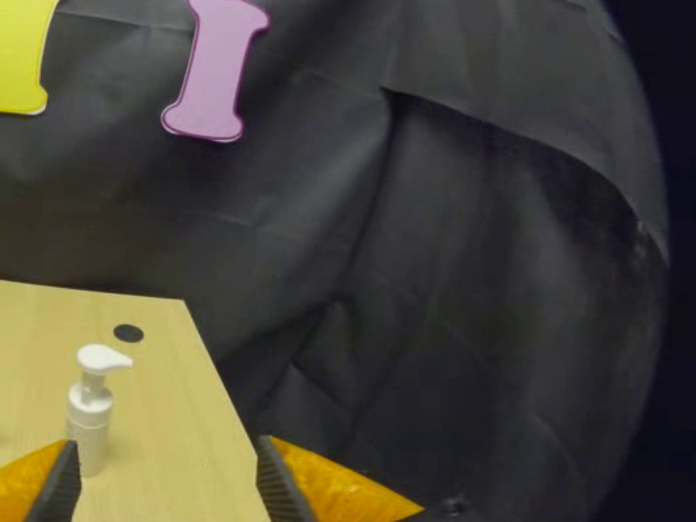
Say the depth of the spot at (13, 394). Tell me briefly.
About 41.6cm.
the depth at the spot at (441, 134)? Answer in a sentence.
Its depth is about 90.2cm.
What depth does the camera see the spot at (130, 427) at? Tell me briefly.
About 48.4cm.
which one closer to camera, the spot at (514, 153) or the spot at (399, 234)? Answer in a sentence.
I'd say the spot at (514, 153).
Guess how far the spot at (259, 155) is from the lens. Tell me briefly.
Around 82.8cm.
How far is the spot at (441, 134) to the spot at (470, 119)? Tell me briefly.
Around 8.0cm, point to point.
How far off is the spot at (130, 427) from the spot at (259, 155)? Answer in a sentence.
It comes to 61.5cm.
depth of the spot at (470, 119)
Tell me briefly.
Roughly 85.5cm.
